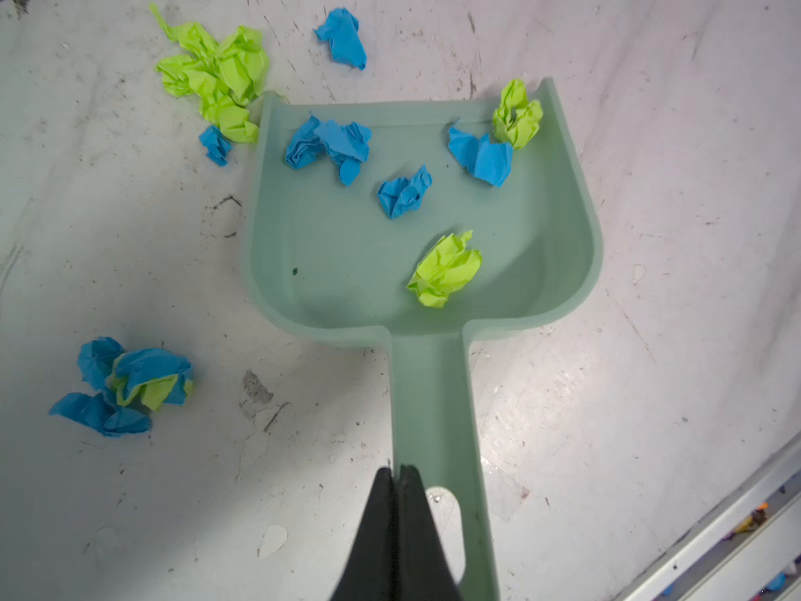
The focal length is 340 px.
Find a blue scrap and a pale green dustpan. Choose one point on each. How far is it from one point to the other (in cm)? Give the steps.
Blue scrap: at (399, 193), depth ≈ 17.0 cm
Pale green dustpan: at (329, 259), depth ≈ 16.8 cm
Difference across the image ≈ 4.7 cm
Depth difference = 17.0 - 16.8 = 0.2 cm
Straight-line distance = √(difference across the image² + depth difference²) = √(4.7² + 0.2²) = 4.7 cm
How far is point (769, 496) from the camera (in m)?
0.173
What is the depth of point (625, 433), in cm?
17.3
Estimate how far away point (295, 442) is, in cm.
17.3
